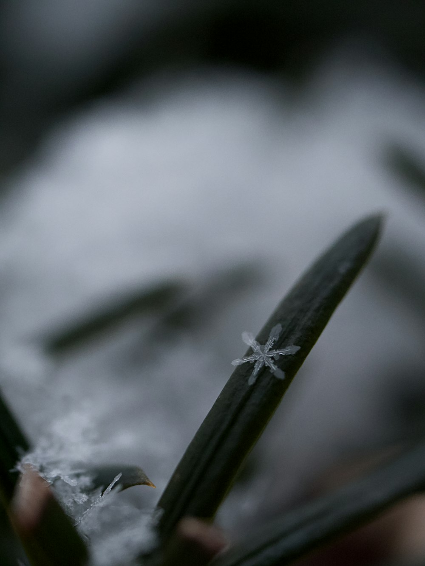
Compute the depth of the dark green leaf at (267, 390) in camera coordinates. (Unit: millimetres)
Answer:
32 mm
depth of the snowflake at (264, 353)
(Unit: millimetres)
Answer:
33 mm
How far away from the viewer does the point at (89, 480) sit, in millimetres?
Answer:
34 mm
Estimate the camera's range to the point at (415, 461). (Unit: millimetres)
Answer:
32 mm
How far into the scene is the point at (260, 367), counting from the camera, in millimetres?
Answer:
33 mm
